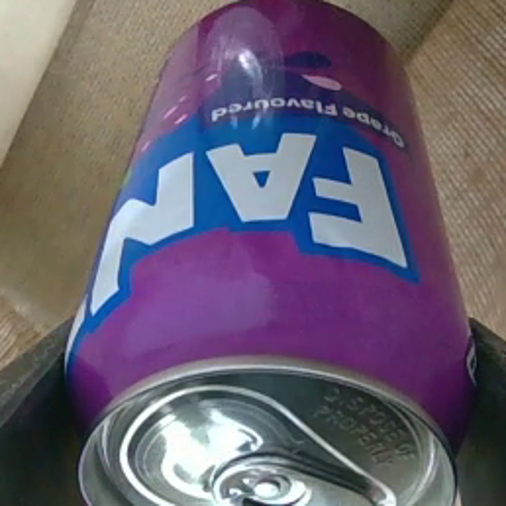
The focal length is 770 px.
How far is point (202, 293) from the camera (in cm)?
10.2
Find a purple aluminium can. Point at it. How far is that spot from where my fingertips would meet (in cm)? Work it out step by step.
Where the fingertips would meet: at (274, 344), depth ≈ 14.9 cm
Purple aluminium can: at (269, 354), depth ≈ 9.5 cm
Ahead = object depth - fingertip depth = 9.5 - 14.9 = -5.4 cm
Right of the fingertips ≈ 0.0 cm
Down from the fingertips ≈ -0.5 cm
Straight-line distance = sqrt(ahead^2 + right^2 + down^2) = sqrt((-5.4)^2 + 0.0^2 + (-0.5)^2) = 5.4 cm
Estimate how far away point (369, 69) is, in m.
0.156
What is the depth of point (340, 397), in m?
0.098
